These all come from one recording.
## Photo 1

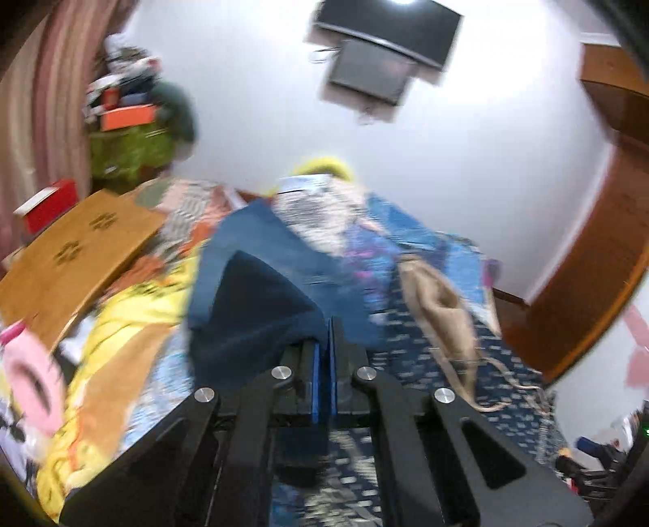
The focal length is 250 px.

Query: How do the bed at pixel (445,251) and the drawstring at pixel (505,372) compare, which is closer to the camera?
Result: drawstring
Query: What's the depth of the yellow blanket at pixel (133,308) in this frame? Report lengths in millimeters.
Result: 267
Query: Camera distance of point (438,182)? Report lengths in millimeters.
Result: 1355
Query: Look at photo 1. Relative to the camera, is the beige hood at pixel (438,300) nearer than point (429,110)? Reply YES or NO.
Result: YES
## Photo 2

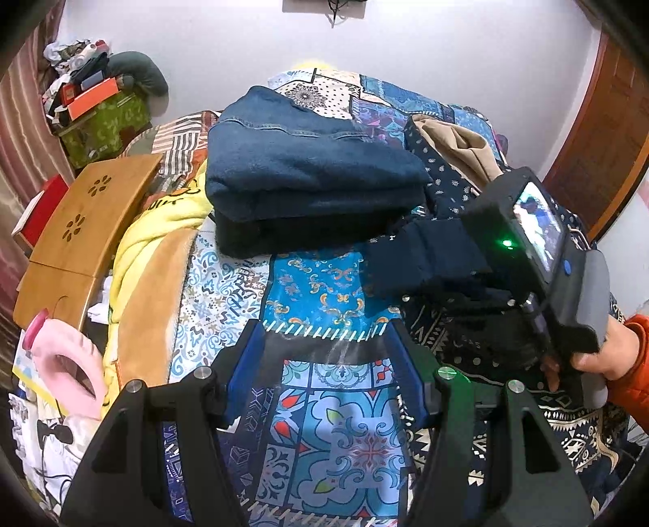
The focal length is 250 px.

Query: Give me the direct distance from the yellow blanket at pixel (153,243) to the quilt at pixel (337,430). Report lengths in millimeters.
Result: 285
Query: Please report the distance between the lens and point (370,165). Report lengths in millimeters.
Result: 236
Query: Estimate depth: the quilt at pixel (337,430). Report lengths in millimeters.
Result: 194
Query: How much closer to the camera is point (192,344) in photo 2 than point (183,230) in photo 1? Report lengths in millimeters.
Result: 475
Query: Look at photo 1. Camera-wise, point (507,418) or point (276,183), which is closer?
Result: point (507,418)
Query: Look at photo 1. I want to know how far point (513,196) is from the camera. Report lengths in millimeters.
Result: 1331
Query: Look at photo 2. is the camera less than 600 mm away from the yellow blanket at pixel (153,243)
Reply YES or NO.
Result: YES
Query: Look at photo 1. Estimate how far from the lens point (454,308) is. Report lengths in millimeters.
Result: 373
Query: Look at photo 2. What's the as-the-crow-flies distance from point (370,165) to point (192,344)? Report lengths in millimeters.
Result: 258
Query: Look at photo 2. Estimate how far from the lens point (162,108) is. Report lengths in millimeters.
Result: 1063
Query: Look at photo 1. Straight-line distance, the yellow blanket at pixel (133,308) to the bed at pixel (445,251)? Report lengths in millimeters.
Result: 789
